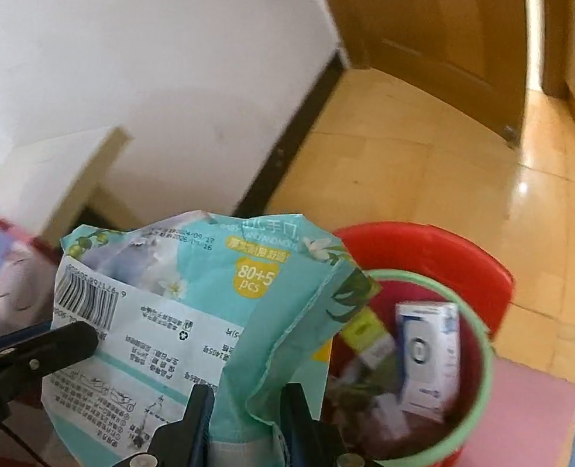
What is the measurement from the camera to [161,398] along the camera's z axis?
144 millimetres

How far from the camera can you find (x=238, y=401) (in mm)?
103

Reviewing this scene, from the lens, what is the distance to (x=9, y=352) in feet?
0.35

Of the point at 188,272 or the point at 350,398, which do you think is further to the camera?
the point at 350,398

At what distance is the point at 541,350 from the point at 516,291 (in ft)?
0.56

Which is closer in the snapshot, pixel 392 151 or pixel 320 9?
pixel 392 151

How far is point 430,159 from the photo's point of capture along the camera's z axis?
3.758ft

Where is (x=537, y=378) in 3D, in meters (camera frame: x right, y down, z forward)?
(0.613, 0.305, 0.659)

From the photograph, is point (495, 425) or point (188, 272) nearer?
point (188, 272)

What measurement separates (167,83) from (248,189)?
1.528ft

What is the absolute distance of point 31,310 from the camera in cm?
27.1

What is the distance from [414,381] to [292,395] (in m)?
0.37

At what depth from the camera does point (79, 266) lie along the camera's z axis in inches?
6.81

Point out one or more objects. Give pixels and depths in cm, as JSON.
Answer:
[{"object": "packet", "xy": [179, 320], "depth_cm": 16.4}, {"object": "white-blue box", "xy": [427, 355], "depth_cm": 39.4}, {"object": "red bucket", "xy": [454, 261], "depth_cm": 43.7}]

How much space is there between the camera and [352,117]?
4.563 ft

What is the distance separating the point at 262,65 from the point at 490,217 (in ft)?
2.82

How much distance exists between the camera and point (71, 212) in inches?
12.04

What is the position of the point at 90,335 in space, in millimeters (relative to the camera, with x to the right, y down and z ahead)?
(-95, 47, 151)
